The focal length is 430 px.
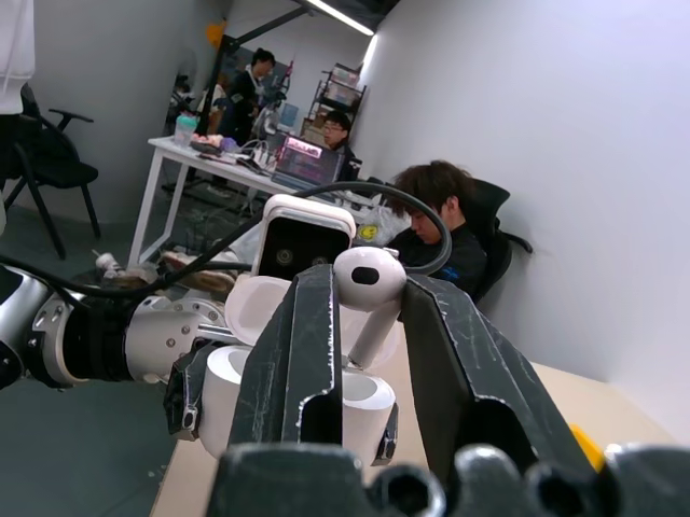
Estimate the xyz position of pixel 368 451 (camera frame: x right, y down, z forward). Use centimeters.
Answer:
(0.8, 5.6, 12.0)

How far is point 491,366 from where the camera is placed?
0.211 feet

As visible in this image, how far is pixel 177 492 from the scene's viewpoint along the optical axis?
0.286m

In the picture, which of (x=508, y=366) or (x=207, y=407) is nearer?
(x=508, y=366)

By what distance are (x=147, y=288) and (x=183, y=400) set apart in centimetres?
15.6

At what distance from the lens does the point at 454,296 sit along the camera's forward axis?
8.1 cm

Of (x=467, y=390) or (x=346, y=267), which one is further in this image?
(x=346, y=267)

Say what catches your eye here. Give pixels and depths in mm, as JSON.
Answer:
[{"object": "earbud", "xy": [370, 283], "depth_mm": 102}]

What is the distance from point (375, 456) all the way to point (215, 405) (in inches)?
1.96

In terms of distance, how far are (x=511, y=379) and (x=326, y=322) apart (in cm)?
3.0

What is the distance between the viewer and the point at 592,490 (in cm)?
4.6

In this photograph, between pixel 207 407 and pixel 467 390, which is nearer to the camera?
pixel 467 390

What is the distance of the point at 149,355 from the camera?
0.266 m

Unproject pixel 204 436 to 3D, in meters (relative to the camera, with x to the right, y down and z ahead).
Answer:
(-0.040, 0.052, 0.123)

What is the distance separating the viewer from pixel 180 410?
128 mm

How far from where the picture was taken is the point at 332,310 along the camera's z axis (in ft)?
0.247

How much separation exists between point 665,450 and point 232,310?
0.131m

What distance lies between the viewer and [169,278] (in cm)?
25.6
